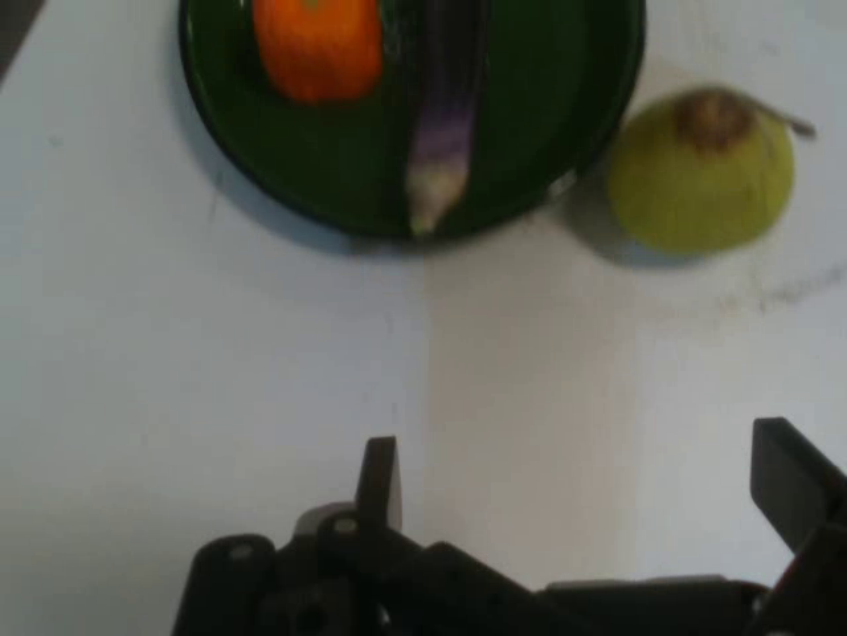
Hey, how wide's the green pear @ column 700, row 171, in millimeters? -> I'd say 76 mm.
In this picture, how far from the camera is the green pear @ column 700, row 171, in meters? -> Roughly 0.316 m from the viewpoint.
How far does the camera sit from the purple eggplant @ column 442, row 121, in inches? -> I'd say 14.4 in.
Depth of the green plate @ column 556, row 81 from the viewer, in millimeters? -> I'd estimate 400 mm.
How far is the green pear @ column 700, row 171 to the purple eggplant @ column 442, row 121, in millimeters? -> Somewhere around 117 mm.
